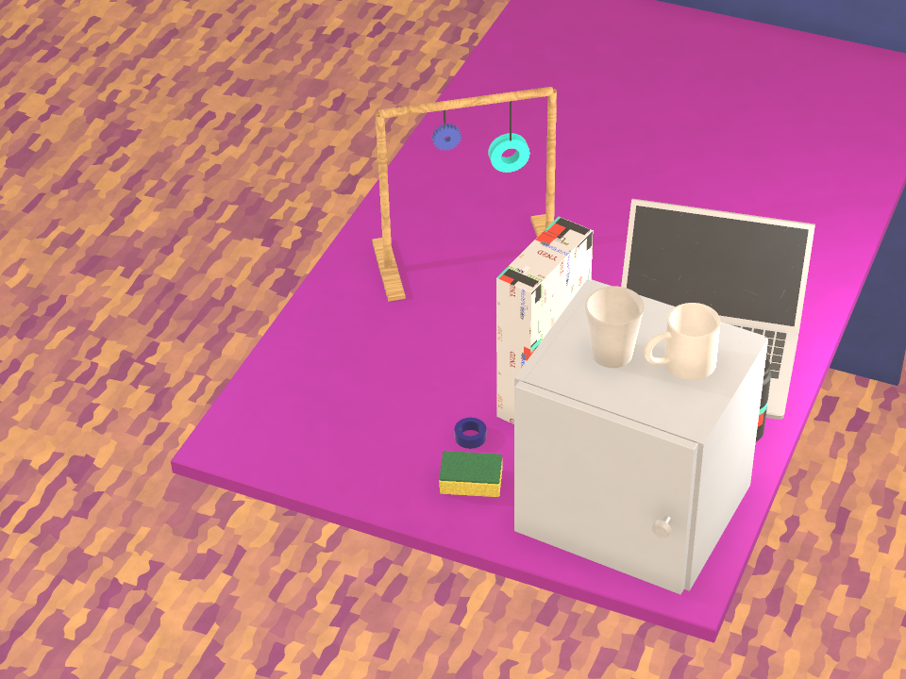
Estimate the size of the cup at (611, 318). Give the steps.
Actual size ≈ 11.2 cm
Endpoints: (600, 364), (619, 286)
Size in pixels = √((619 - 600)² + (364 - 286)²) = 80 px
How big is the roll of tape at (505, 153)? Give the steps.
Actual size ≈ 6.5 cm
Endpoints: (491, 159), (527, 145)
Size in pixels = √((527 - 491)² + (159 - 145)²) = 39 px
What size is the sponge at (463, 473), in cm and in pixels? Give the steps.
Actual size ≈ 9.3 cm
Endpoints: (440, 472), (501, 475)
Size in pixels = √((501 - 440)² + (475 - 472)²) = 61 px
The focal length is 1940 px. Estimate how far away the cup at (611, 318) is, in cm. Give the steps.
Depth = focal length · actual size / size in pixels = 1940 · 11.2 / 80 = 271.6 cm
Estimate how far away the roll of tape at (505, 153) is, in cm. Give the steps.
Depth = focal length · actual size / size in pixels = 1940 · 6.5 / 39 = 323.3 cm
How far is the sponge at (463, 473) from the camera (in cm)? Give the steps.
Depth = focal length · actual size / size in pixels = 1940 · 9.3 / 61 = 295.8 cm
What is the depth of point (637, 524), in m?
2.767
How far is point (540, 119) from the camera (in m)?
3.684
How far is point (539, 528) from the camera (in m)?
2.881
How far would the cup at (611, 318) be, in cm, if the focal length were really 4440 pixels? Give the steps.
Depth = focal length · actual size / size in pixels = 4440 · 11.2 / 80 = 621.6 cm
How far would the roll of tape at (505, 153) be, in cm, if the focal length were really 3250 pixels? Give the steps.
Depth = focal length · actual size / size in pixels = 3250 · 6.5 / 39 = 541.7 cm
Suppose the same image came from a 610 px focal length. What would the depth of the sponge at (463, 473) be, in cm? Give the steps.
Depth = focal length · actual size / size in pixels = 610 · 9.3 / 61 = 93.0 cm
